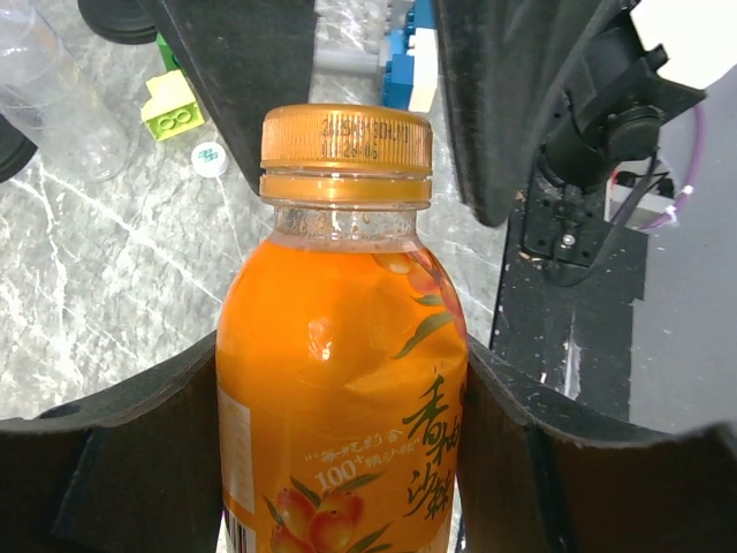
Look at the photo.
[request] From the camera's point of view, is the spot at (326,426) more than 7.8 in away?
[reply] no
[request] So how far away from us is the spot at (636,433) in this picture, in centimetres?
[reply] The camera is 3.3 cm from the spot at (636,433).
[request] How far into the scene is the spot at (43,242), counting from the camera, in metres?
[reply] Approximately 0.373 m.
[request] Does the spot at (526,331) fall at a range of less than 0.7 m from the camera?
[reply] yes
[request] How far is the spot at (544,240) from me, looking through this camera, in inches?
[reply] Its depth is about 15.5 in.
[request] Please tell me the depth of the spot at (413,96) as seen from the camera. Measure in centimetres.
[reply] Roughly 38.3 cm from the viewpoint.
